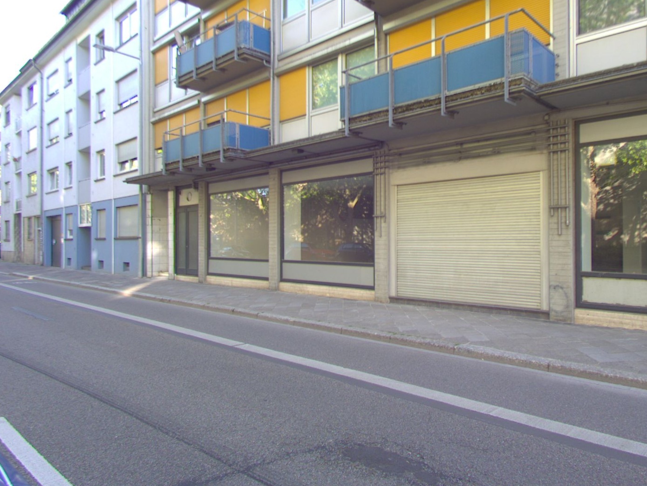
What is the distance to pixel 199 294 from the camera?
44.8 feet

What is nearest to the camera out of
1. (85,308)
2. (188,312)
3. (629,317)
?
(629,317)

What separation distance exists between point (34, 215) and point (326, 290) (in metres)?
27.5

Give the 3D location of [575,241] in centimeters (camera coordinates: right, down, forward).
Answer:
(421, -2, 740)

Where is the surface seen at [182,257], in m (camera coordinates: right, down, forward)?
(-5.12, 0.49, 17.62)

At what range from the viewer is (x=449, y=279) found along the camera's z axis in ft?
30.5

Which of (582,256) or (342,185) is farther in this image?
(342,185)

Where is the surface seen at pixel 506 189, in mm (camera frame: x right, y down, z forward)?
(3408, -967, 8371)

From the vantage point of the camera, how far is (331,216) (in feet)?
66.2

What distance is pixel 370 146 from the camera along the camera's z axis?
10.6m

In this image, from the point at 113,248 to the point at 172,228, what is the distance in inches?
226

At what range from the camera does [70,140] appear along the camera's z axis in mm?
26576

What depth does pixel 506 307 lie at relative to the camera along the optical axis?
8320mm

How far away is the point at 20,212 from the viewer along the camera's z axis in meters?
36.4

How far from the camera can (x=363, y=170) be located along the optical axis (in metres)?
11.0

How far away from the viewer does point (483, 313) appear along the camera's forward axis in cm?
869

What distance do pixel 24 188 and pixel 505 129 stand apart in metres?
35.1

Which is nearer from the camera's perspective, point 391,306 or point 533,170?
point 533,170

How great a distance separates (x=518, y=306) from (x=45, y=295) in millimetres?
14237

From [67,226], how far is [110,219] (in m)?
6.78

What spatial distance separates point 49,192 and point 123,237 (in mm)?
12131

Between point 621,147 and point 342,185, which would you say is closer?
point 621,147

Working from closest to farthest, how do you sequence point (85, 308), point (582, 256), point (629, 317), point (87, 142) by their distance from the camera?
point (629, 317), point (582, 256), point (85, 308), point (87, 142)
